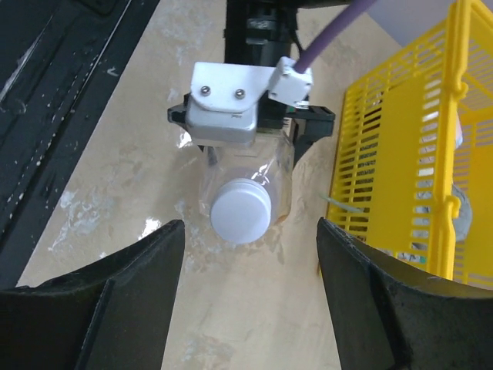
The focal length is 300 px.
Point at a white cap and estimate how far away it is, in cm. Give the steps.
Position in the image: (242, 206)
Endpoints: (241, 179), (241, 243)
Apparent size = 243 − 179 = 64 px
Real size ≈ 4.3 cm
Distance from the camera = focal length × real size ÷ apparent size = 300 × 4.3 ÷ 64 = 20.2 cm
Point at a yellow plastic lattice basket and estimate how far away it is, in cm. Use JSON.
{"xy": [396, 169], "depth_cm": 43.2}
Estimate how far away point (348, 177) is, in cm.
53.3
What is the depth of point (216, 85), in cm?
17.8
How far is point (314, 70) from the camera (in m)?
0.579
